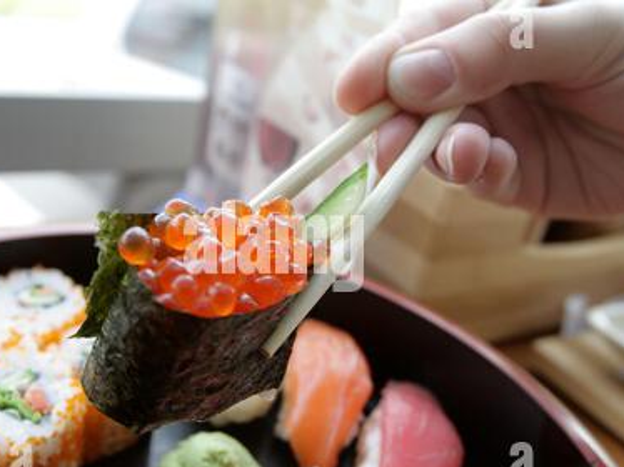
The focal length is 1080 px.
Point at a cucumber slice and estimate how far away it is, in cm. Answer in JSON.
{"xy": [339, 204], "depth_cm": 21.4}
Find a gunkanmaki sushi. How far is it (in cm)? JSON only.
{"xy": [197, 304], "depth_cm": 18.2}
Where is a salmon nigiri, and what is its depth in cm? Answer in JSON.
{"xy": [322, 396], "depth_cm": 29.5}
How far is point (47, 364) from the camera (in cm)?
27.8
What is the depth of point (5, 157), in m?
0.382
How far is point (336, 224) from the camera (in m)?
0.210
